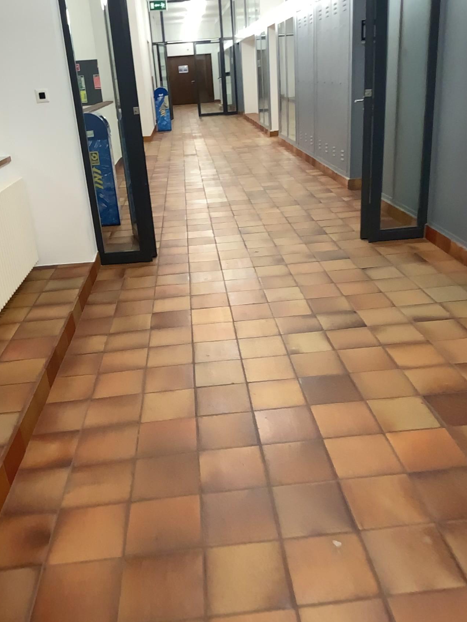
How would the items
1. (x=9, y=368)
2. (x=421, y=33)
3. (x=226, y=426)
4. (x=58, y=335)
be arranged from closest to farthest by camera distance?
(x=226, y=426)
(x=9, y=368)
(x=58, y=335)
(x=421, y=33)

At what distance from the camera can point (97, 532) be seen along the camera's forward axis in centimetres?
192

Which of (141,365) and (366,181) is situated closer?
(141,365)

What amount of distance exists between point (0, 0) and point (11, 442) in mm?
2943

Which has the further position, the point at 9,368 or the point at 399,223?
the point at 399,223

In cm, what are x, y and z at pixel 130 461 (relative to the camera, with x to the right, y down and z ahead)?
(-40, 58, 227)

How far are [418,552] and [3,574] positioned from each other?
1.25 metres

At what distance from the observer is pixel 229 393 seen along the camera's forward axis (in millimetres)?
2699

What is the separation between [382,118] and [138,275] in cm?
224

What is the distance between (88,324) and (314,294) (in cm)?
142

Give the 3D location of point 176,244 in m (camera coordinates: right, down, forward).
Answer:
(-0.48, -0.56, 4.95)

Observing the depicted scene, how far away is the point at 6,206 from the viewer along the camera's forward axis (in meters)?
3.50

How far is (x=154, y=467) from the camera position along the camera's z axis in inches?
87.7

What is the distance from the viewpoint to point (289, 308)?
3.58 m

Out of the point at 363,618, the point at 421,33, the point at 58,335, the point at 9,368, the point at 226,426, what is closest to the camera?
the point at 363,618

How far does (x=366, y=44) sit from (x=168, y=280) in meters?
2.29

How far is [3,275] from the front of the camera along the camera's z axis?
3345 mm

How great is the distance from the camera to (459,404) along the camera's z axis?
2.49m

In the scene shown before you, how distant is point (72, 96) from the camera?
4021 mm

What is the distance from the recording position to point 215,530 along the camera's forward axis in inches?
74.7

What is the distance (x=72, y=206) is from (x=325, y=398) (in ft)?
8.33

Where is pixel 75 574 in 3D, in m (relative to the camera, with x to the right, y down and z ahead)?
(-0.48, 0.79, 1.76)
